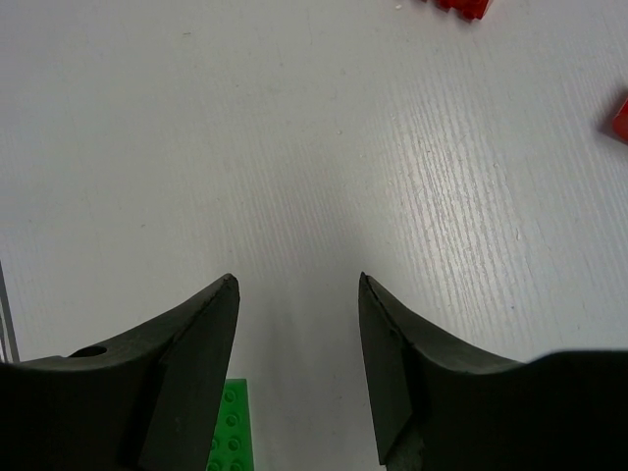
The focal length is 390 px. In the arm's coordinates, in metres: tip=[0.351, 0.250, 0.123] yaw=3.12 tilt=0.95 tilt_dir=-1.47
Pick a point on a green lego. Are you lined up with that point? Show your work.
Green lego: pixel (232, 444)
Going straight down, the gripper lands at: (333, 275)
Gap right in the image ~ -0.067 m
Gap up in the image ~ -0.112 m
Image right, in the arm's axes = (cos(yaw), sin(yaw)) = (cos(3.12), sin(3.12)) = (-1.000, 0.022)
Image up, in the arm's axes = (-sin(yaw), cos(yaw)) = (-0.022, -1.000)
Move = gap right * image right + gap up * image up = -0.067 * (-1.000, 0.022) + (-0.112) * (-0.022, -1.000) = (0.069, 0.111) m
Target = tip + move = (0.351, 0.250) + (0.069, 0.111) = (0.420, 0.361) m
Length of the move = sqrt(0.069**2 + 0.111**2) = 0.131 m
Lined up (within 0.02 m)? 0.131 >= 0.02, so no
